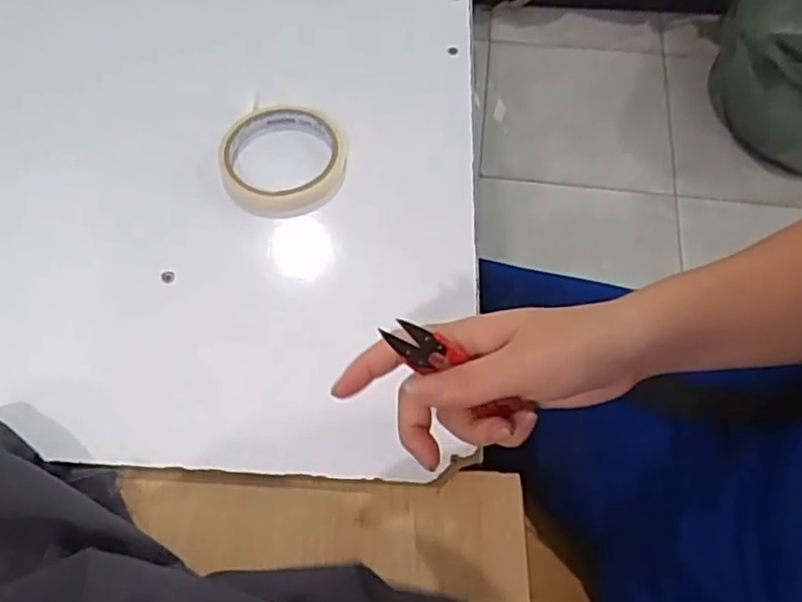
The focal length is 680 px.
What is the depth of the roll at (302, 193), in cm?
50.7
